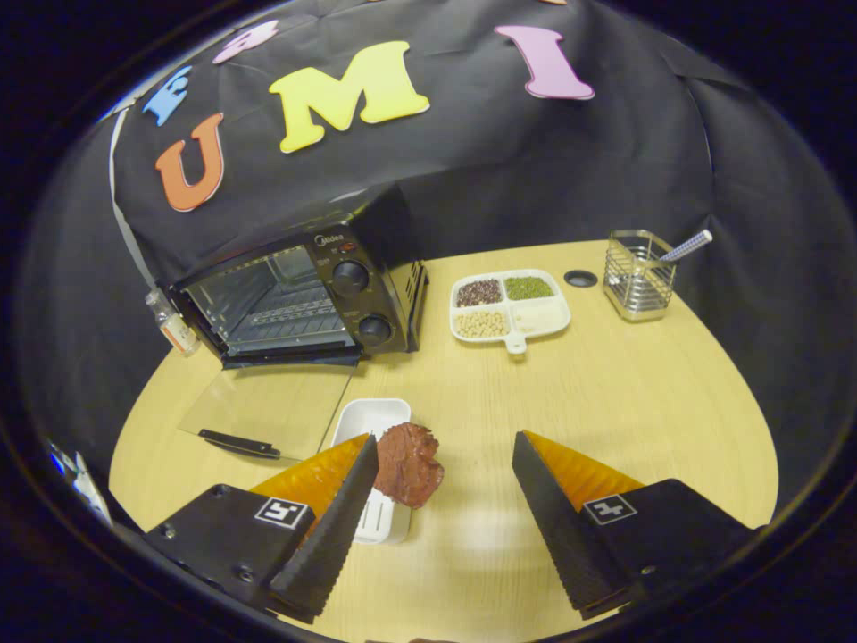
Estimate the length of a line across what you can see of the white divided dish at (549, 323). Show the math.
True span ≈ 16.0 cm
Edges: (449, 321), (568, 305)
Span in the image = √((568 − 449)² + (321 − 305)²) = 120 px
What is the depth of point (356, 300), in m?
0.278
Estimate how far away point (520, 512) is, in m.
0.178
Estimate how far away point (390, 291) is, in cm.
27.9
